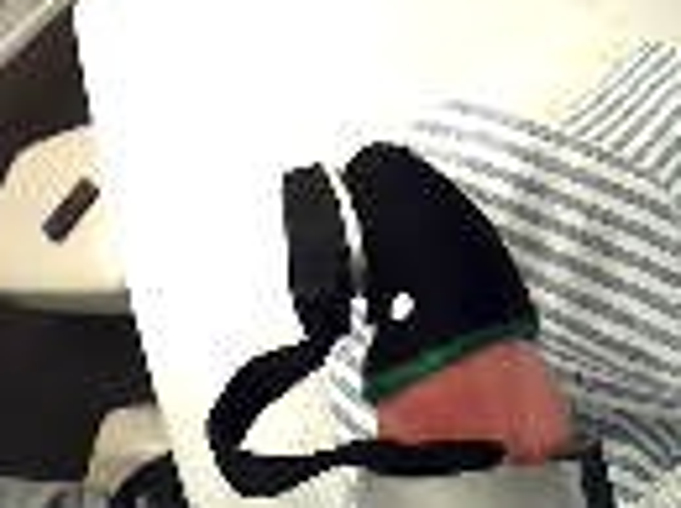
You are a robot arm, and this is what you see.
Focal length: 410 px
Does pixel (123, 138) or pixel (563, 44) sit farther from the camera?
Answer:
pixel (123, 138)
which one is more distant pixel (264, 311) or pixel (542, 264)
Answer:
pixel (264, 311)
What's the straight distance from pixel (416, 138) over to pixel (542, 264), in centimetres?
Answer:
8.3
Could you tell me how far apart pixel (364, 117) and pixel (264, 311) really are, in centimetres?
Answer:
15.8
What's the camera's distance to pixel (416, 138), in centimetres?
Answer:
20.3
